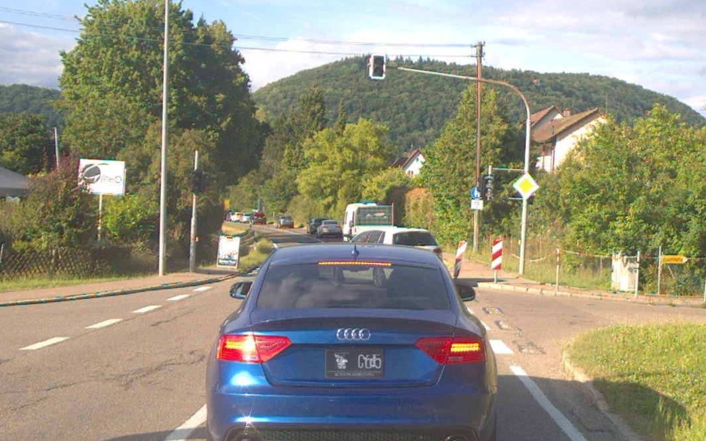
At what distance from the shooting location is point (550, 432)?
8034 millimetres

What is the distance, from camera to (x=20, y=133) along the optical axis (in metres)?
51.2

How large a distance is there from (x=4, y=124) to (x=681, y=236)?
33.9 meters

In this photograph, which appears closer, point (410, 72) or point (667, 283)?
point (667, 283)

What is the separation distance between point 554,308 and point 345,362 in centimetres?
1635

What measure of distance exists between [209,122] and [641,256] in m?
49.6

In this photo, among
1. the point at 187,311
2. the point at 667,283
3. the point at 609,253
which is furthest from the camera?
the point at 609,253

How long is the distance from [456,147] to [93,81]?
29155mm

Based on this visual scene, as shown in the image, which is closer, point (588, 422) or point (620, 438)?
point (620, 438)

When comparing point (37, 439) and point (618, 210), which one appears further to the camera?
point (618, 210)

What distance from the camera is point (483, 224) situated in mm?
55240

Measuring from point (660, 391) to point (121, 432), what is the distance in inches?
188

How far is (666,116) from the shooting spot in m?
29.7

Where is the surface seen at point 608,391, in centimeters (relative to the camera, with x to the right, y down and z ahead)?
(235, 150, 969)

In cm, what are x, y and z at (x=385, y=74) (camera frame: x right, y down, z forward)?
(100, -421, 3243)

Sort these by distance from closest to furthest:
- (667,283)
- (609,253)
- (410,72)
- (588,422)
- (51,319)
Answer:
(588,422) < (51,319) < (667,283) < (609,253) < (410,72)

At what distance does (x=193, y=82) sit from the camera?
7284 cm

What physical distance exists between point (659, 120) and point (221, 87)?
4751 centimetres

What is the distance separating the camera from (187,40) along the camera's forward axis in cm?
7419

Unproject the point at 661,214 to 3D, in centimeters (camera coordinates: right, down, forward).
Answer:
(836, -17, 2851)

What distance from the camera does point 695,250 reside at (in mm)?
28495

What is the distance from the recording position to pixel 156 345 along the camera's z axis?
14343mm

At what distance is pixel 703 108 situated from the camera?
98.2ft
